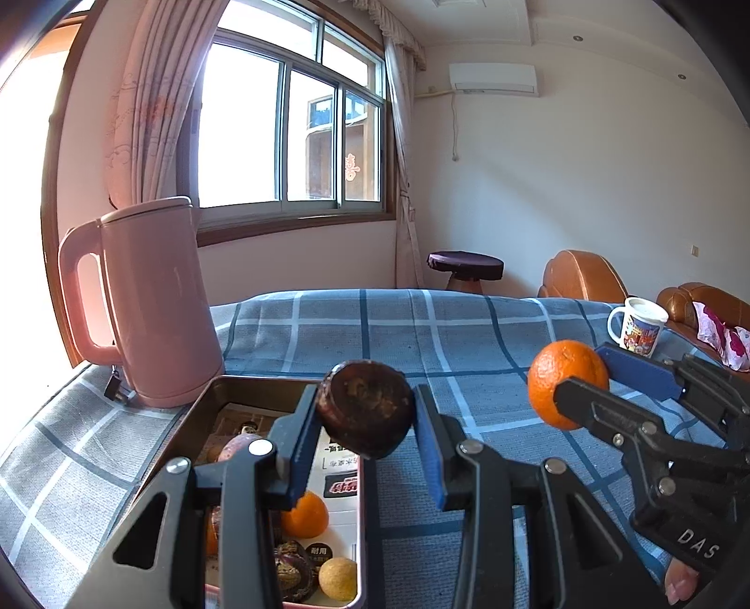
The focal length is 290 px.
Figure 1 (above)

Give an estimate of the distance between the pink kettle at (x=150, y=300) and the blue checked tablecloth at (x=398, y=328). 33.3 centimeters.
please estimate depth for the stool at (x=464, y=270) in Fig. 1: 198.0 centimeters.
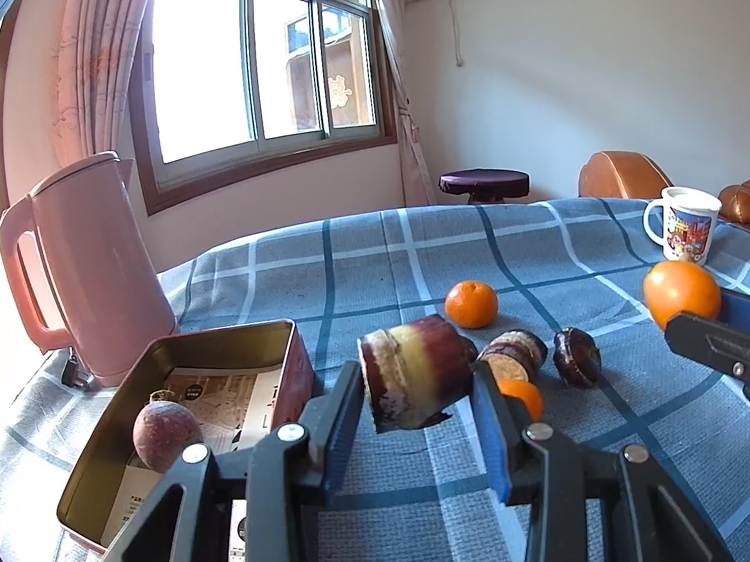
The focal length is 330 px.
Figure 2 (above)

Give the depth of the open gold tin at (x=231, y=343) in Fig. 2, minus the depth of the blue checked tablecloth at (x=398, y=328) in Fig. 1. -18.0 centimeters.
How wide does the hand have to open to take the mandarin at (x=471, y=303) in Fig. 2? 4.8 centimeters.
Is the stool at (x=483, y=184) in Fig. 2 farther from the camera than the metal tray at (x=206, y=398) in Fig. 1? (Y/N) Y.
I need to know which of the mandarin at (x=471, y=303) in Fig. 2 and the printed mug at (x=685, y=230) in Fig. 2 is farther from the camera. The printed mug.
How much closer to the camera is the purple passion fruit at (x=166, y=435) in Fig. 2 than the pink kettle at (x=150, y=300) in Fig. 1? 10.0 centimeters.
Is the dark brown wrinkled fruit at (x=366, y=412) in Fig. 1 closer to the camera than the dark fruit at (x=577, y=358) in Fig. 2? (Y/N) Y.
